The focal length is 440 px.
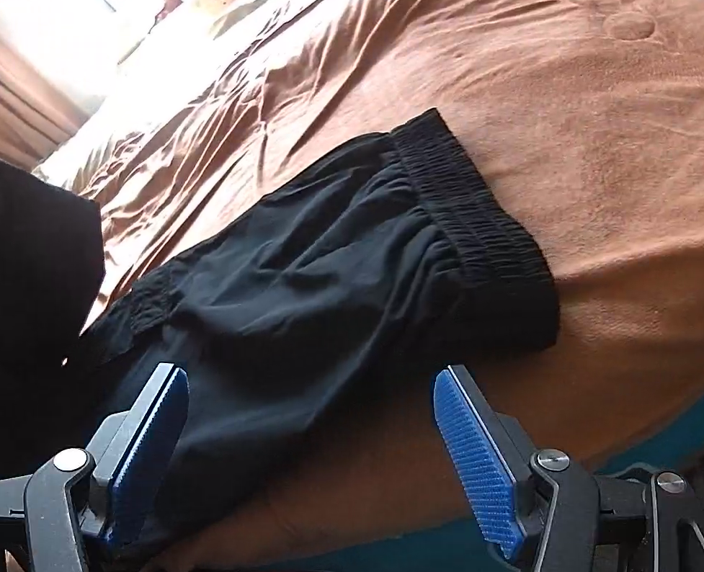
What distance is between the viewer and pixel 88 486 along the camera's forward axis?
7.0 cm

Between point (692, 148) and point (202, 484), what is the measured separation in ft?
1.192

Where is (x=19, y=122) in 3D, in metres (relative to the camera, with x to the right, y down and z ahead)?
(-1.272, -0.627, 1.344)

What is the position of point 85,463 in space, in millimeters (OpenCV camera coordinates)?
(-50, 35, 72)

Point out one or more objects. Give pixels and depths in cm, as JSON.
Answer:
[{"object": "black pants", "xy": [315, 275], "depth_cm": 26.0}]

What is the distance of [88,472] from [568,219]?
0.261 metres

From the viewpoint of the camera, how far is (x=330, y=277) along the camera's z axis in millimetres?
255

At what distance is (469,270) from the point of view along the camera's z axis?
211mm

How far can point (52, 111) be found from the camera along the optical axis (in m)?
1.364

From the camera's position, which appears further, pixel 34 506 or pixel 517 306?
pixel 517 306

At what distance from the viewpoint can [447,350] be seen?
0.213 metres

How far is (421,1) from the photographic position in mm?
515

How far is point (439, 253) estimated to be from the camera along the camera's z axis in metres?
0.221

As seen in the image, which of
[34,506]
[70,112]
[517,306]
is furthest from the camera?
[70,112]

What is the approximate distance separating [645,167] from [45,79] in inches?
74.44

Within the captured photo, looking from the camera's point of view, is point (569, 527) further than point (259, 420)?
No

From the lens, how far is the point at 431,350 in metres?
0.212

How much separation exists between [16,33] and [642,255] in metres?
1.955
